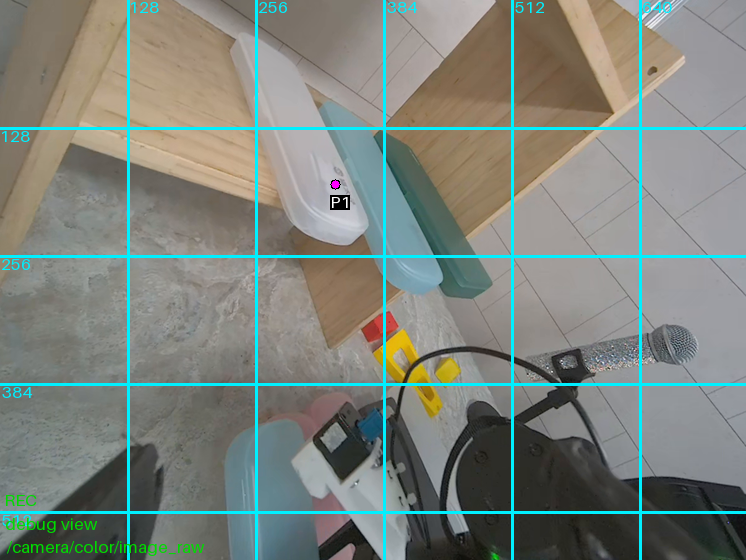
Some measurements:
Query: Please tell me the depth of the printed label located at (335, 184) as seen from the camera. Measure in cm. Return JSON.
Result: {"answer_cm": 30.9}
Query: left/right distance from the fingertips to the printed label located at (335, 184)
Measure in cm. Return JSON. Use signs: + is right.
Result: {"right_cm": -1.5}
